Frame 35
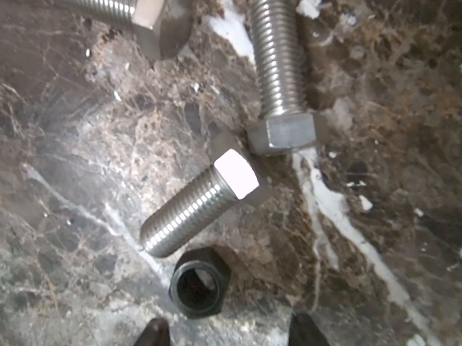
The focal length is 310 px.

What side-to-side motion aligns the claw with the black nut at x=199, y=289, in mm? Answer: Left: 11 mm
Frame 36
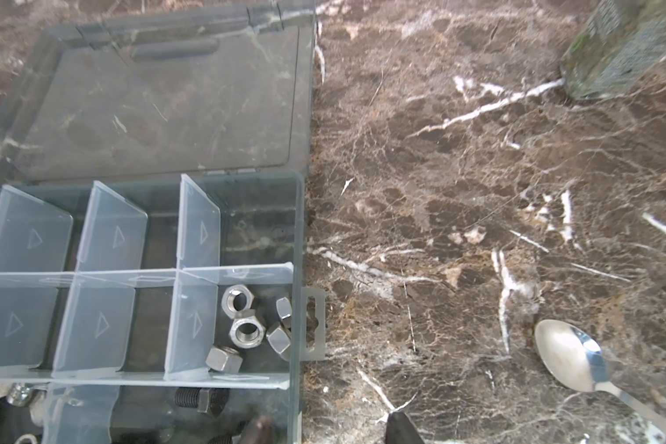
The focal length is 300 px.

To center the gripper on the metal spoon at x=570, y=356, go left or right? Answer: Right
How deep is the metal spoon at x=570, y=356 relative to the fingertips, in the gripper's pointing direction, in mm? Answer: About 83 mm
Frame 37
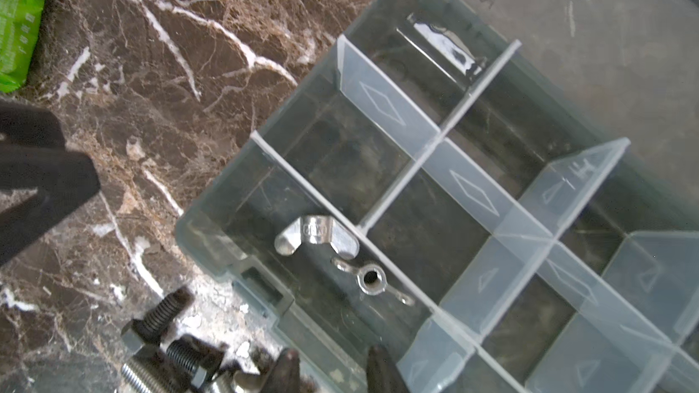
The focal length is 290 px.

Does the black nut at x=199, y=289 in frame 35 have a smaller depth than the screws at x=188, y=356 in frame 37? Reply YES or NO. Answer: YES
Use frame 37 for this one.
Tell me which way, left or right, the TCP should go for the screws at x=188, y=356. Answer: Left
